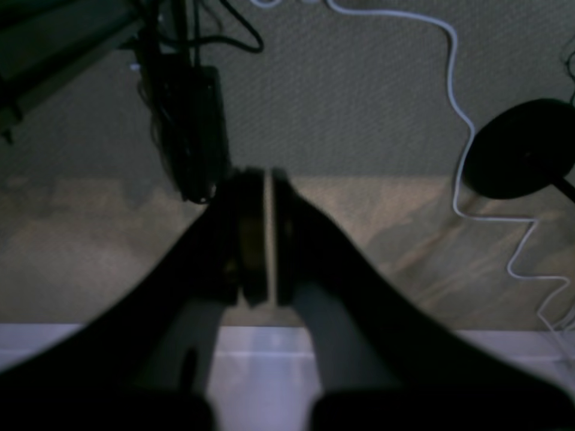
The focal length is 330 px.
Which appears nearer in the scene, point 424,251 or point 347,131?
point 347,131

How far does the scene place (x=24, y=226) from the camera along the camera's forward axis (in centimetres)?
66.8

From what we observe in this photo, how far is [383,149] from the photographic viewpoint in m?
0.62

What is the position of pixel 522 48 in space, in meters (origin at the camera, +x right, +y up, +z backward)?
(0.359, 0.255, -0.523)

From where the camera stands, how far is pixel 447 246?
80.0cm

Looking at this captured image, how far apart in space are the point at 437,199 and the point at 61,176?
2.458 feet

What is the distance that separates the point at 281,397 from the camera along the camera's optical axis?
873 millimetres

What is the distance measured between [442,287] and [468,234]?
191 millimetres

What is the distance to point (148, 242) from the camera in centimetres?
72.7

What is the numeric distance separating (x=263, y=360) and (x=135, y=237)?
1.650 feet

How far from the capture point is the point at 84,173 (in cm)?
60.0

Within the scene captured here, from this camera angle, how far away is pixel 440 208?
719 millimetres

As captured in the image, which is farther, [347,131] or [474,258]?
[474,258]

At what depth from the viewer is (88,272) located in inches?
30.43

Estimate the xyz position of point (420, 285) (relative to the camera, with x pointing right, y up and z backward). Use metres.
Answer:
(0.348, -0.185, -0.885)

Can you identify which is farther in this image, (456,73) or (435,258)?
(435,258)

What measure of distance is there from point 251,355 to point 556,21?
95.5 cm

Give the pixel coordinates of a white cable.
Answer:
(472,131)
